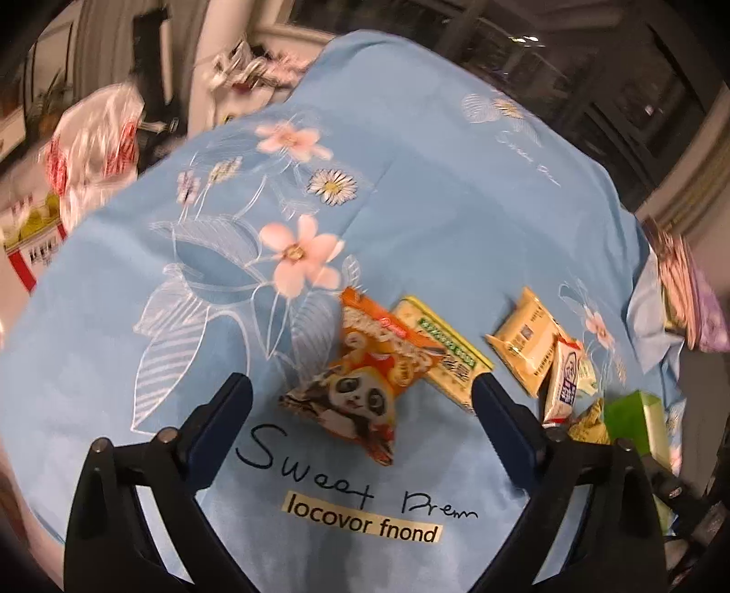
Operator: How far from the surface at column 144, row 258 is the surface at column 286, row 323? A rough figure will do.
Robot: approx 13 cm
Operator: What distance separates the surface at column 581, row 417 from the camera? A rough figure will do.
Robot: Close to 22 cm.
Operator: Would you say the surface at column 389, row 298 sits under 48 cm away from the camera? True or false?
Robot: True
